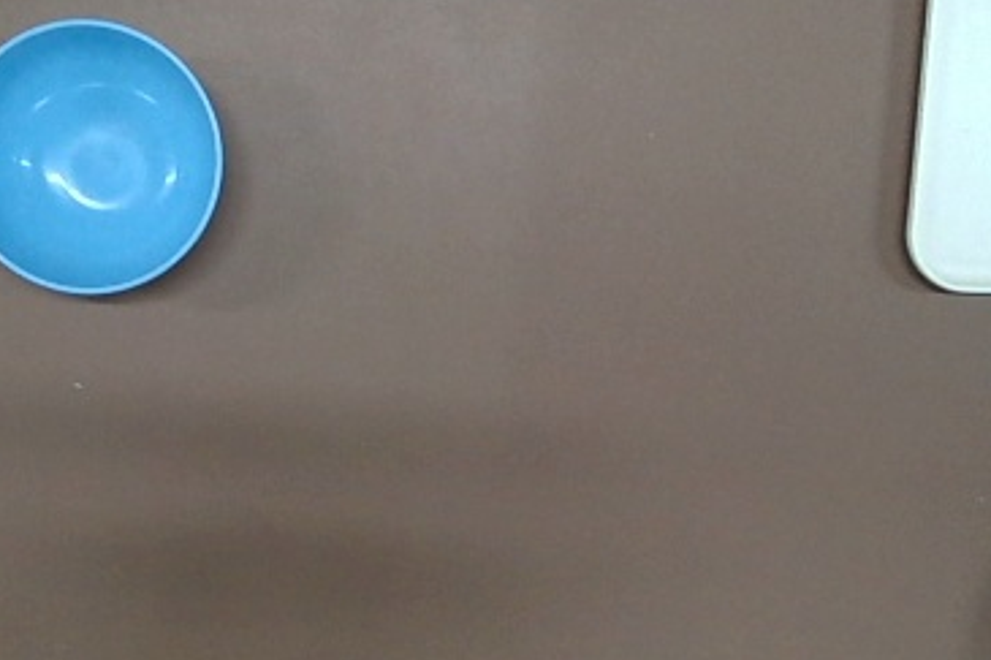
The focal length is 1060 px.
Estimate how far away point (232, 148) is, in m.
0.568
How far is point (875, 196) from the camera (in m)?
0.581
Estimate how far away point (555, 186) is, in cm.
57.5
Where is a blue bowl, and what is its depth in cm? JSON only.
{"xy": [82, 148], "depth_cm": 55.4}
